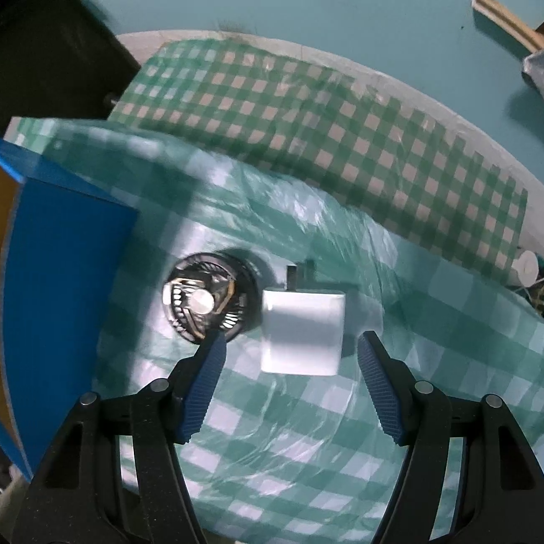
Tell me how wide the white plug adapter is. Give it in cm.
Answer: roughly 4.7 cm
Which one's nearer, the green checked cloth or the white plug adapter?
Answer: the white plug adapter
